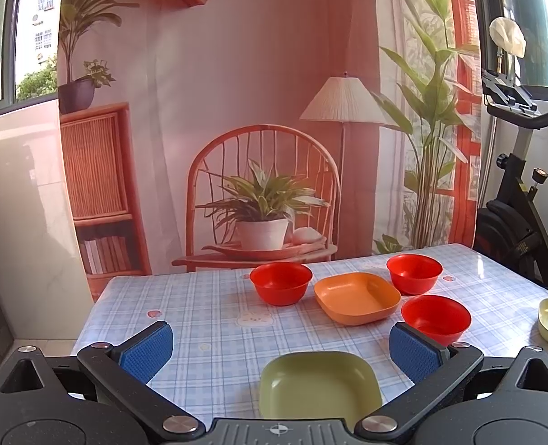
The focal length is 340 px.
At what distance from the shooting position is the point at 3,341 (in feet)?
3.543

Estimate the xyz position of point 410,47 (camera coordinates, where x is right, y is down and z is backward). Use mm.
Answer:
(380, -504, -809)

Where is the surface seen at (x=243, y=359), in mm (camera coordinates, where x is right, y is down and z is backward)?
(-46, 201, -469)

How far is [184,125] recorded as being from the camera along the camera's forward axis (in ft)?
2.597

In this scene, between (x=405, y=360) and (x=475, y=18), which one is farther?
(x=475, y=18)

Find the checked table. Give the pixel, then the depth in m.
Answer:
(196, 313), 0.591 m

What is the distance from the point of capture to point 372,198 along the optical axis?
3.079ft

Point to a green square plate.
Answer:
[320,384]

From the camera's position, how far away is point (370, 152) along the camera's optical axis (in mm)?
891

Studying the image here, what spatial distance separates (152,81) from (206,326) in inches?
23.21

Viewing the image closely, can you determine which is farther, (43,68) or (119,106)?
(43,68)

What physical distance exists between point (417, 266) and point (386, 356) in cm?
27.5

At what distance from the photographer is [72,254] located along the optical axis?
3.755 feet

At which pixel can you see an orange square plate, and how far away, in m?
(357, 298), 0.616 m

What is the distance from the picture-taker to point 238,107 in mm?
799

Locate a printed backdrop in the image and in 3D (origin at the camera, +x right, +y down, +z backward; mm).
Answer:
[262,120], at (-28, -256, -818)

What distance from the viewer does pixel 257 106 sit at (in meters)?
0.805

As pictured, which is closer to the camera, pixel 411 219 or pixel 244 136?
pixel 244 136

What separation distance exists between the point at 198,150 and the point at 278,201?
247 millimetres

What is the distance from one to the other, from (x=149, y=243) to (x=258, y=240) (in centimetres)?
29.9

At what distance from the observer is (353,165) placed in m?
0.897
